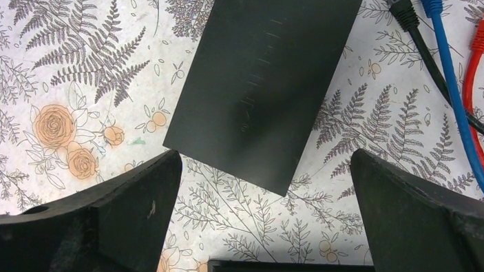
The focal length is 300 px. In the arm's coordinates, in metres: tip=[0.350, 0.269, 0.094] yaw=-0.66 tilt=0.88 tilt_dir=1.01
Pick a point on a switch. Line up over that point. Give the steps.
Switch: at (268, 67)
Going straight down, the gripper lands at: (277, 144)
Offset right in the image ~ -0.005 m
Offset up in the image ~ 0.054 m
Image right, in the arm's axes = (cos(yaw), sin(yaw)) = (cos(-0.66), sin(-0.66)) = (0.790, -0.613)
Image up, in the arm's axes = (-sin(yaw), cos(yaw)) = (0.613, 0.790)
Move = offset right * image right + offset up * image up = -0.005 * (0.790, -0.613) + 0.054 * (0.613, 0.790) = (0.029, 0.046) m
Target = tip + move = (0.350, 0.269) + (0.029, 0.046) = (0.379, 0.315) m
Distance to move = sqrt(0.029**2 + 0.046**2) = 0.054 m
Lined up before the move (within 0.02 m)? 0.054 >= 0.02, so no
